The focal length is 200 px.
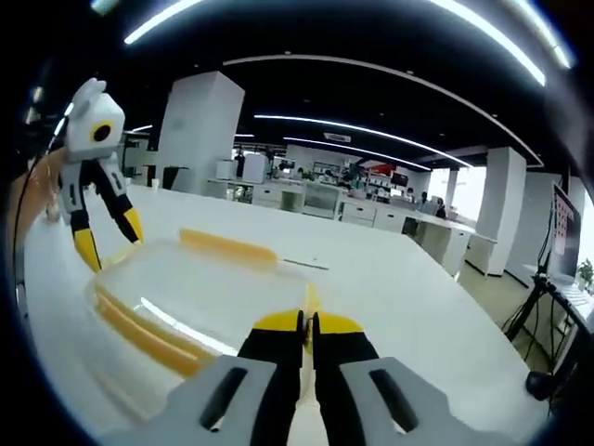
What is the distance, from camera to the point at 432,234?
8.768ft

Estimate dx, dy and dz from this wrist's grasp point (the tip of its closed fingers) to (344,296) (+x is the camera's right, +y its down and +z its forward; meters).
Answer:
(0.063, 0.087, 0.246)

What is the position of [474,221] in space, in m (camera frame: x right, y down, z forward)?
(3.933, -0.119, 3.374)

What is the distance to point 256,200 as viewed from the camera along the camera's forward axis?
8.159 feet

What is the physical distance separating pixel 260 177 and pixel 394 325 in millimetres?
2491

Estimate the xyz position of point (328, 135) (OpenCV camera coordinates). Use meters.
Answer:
(0.527, -2.397, 4.728)

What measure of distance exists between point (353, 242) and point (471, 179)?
16.902 feet

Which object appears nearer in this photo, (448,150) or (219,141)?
(219,141)

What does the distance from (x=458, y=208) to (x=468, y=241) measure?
2.645 meters

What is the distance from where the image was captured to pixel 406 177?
4527 mm

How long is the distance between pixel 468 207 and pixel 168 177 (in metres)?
6.255

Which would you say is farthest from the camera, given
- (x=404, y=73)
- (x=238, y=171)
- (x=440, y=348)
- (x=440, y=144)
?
(x=440, y=144)

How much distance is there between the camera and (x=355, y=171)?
15.442 feet

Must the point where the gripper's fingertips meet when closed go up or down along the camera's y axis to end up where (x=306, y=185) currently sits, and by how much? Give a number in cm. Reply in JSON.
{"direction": "up", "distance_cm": 53.1}

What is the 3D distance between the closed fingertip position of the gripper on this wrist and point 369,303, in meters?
0.279

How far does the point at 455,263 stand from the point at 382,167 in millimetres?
3350

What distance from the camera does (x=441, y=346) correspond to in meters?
0.233

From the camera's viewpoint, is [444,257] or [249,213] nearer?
[249,213]

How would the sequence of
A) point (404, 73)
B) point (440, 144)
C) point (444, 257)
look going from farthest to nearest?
point (440, 144) > point (444, 257) > point (404, 73)

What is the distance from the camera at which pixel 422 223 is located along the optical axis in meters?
3.070

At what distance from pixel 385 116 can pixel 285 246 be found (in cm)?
407.0

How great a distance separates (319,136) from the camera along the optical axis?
4.821 metres

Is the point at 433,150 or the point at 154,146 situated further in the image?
the point at 433,150

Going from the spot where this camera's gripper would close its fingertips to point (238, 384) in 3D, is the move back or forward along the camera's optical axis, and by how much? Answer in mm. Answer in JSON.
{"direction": "back", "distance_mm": 82}

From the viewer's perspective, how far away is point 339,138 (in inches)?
185.87

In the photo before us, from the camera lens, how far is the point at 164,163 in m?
2.576

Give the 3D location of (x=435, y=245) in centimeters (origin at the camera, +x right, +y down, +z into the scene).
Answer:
(195.8, 29.3, 253.5)
